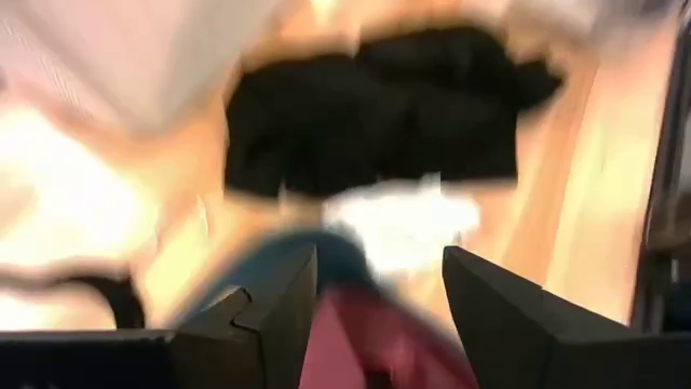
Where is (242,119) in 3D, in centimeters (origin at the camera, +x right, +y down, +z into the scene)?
(-11.3, -8.3, 37.1)

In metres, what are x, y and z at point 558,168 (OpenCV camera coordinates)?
(0.228, -0.032, 0.376)

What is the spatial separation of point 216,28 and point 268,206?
207mm

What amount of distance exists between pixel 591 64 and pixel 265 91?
0.38 meters

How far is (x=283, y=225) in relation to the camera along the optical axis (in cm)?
34.2

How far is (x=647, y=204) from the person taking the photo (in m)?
0.34

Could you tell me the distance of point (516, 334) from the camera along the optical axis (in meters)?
0.07

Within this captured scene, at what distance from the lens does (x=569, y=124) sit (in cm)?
40.0

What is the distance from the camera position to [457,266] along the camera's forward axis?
0.307 feet

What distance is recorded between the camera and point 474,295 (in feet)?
0.28

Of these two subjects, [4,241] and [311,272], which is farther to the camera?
[4,241]

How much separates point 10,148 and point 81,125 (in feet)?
0.23

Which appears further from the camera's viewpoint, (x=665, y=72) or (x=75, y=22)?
(x=665, y=72)

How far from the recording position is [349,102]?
0.34 m

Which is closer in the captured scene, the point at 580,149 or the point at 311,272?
the point at 311,272

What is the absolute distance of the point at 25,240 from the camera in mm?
328

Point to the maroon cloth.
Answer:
(371, 346)

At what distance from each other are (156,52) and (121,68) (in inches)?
1.46
